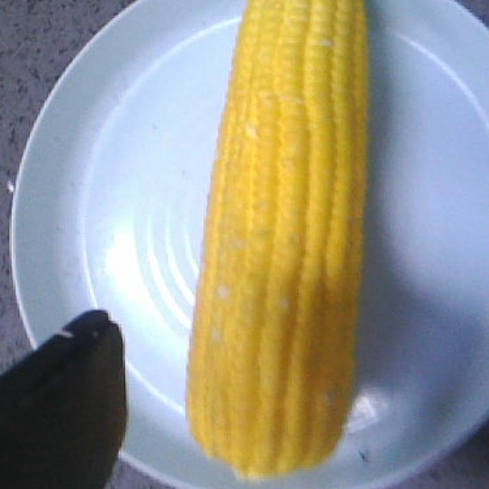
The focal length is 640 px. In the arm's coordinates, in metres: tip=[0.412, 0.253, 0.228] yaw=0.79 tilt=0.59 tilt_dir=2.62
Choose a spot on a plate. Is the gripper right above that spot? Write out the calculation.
Plate: pixel (466, 211)
Going straight down, the gripper lands at: (382, 333)
Gap right in the picture ≈ 0.030 m
Gap up in the picture ≈ 0.039 m
Picture right, in the arm's axes = (cos(yaw), sin(yaw)) = (cos(0.79), sin(0.79)) = (0.704, 0.710)
Picture up, in the arm's axes = (-sin(yaw), cos(yaw)) = (-0.710, 0.704)
Move = gap right × picture right + gap up × picture up = 0.030 × (0.704, 0.710) + 0.039 × (-0.710, 0.704) = (-0.007, 0.049) m
New position = tip + move = (0.412, 0.253) + (-0.007, 0.049) = (0.405, 0.302) m
Distance to move = √((-0.007)² + 0.049²) = 0.049 m
Lined up (within 0.02 m)? 0.049 ≥ 0.02, so no
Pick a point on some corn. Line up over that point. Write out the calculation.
Corn: pixel (274, 325)
Going straight down, the gripper lands at: (382, 333)
Gap right in the picture ≈ -0.026 m
Gap up in the picture ≈ 0.004 m
Picture right, in the arm's axes = (cos(yaw), sin(yaw)) = (cos(0.79), sin(0.79)) = (0.704, 0.710)
Picture up, in the arm's axes = (-sin(yaw), cos(yaw)) = (-0.710, 0.704)
Move = gap right × picture right + gap up × picture up = -0.026 × (0.704, 0.710) + 0.004 × (-0.710, 0.704) = (-0.021, -0.016) m
New position = tip + move = (0.412, 0.253) + (-0.021, -0.016) = (0.391, 0.237) m
Distance to move = √((-0.021)² + (-0.016)²) = 0.026 m
Already lined up (within 0.02 m)? 0.026 ≥ 0.02, so no
